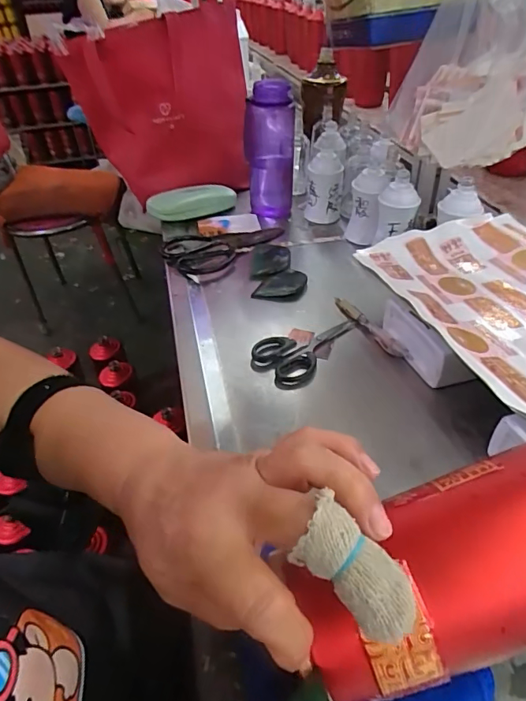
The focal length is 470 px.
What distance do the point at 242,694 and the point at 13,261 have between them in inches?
83.54

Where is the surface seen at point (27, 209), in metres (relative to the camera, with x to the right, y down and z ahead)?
(-0.690, -0.414, 1.376)

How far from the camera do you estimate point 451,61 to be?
523 millimetres

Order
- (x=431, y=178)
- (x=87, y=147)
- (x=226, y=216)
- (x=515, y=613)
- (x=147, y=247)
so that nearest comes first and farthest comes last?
(x=515, y=613), (x=431, y=178), (x=226, y=216), (x=147, y=247), (x=87, y=147)

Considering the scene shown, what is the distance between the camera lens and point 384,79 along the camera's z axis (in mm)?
1320

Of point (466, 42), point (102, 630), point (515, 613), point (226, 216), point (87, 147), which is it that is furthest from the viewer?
point (87, 147)

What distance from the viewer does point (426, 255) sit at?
573 mm

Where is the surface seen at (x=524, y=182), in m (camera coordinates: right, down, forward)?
(0.441, -0.284, 0.789)

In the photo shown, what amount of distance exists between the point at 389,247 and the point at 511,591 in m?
0.431

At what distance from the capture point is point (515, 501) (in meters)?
0.226

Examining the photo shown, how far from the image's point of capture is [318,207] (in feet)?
2.495

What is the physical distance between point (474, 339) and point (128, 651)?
1.365ft

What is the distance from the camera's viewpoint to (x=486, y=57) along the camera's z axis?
517 mm

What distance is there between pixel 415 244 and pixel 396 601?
47.7cm

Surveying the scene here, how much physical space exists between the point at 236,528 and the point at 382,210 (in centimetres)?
53.9

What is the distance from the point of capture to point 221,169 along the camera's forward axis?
2.756ft

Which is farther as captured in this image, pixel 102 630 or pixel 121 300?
pixel 121 300

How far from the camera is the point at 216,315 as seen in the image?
0.592 metres

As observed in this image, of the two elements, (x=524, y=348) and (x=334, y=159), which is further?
(x=334, y=159)

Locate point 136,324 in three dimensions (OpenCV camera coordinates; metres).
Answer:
(-0.485, -0.101, 1.812)

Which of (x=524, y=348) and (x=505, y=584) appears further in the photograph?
(x=524, y=348)

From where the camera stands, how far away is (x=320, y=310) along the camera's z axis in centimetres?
58.7

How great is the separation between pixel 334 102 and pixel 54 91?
2.021 meters
